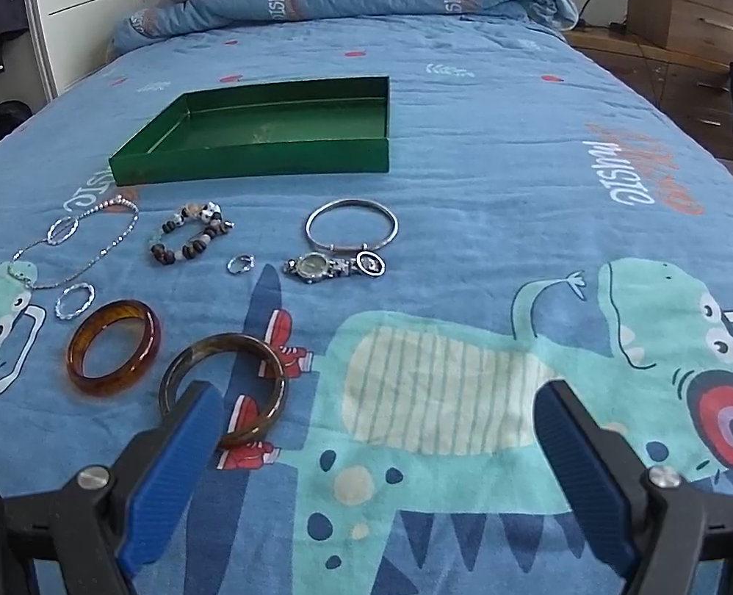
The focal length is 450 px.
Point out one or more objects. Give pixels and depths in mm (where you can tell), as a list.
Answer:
- wristwatch (320, 267): 311 mm
- thin silver bangle (352, 224)
- little ring (241, 264)
- darker brown bangle (223, 389)

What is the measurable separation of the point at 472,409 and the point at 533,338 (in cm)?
6.1

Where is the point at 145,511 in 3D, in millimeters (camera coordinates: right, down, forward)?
(-41, 40, 69)

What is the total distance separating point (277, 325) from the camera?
27.6cm

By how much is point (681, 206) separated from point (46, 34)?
1852mm

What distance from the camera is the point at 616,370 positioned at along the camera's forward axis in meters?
0.233

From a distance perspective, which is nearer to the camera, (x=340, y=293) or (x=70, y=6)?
(x=340, y=293)

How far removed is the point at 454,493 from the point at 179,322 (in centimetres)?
20.1

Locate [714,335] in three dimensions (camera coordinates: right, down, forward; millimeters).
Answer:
(231, 31, 236)

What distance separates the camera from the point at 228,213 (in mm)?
369

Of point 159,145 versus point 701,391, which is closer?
point 701,391

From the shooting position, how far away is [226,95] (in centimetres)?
56.6

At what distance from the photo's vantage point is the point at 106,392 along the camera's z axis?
0.816 feet

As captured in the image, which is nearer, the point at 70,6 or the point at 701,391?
the point at 701,391

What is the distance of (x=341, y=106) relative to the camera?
0.550 metres

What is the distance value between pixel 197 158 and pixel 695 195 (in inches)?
20.02

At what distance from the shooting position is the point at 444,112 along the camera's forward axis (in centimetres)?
53.1

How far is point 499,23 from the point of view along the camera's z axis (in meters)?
1.082
